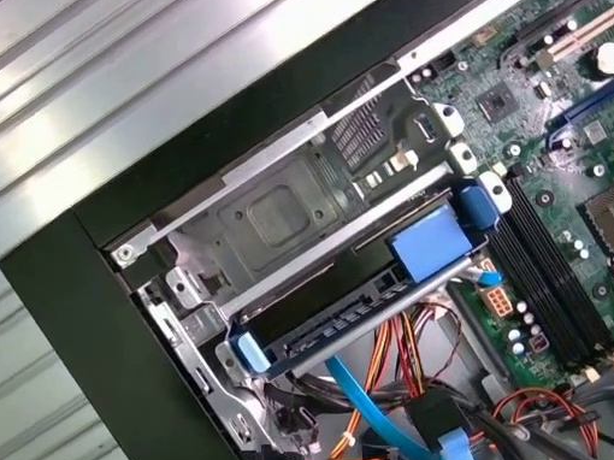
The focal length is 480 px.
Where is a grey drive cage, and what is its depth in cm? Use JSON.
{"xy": [283, 223], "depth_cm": 34.5}
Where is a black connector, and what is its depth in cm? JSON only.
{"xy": [427, 414], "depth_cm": 14.3}
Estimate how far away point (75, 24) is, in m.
0.342
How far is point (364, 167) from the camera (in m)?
0.292
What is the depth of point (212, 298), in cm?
21.2
